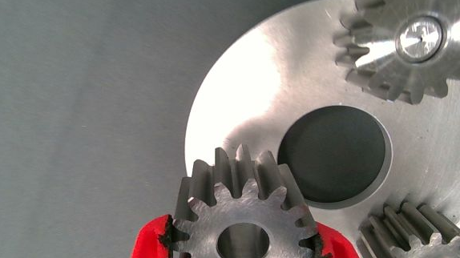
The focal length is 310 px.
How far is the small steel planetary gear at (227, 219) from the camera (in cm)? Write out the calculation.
Actual size ~ 3.8 cm
Endpoints: (176, 217), (315, 225)
Size in the image = sqrt((315 - 176)**2 + (225 - 217)**2) = 139 px
Depth = focal length * actual size / size in the image = 310 * 3.8 / 139 = 8.5 cm
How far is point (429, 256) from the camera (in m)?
0.120
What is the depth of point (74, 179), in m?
0.167
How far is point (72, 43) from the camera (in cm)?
14.5
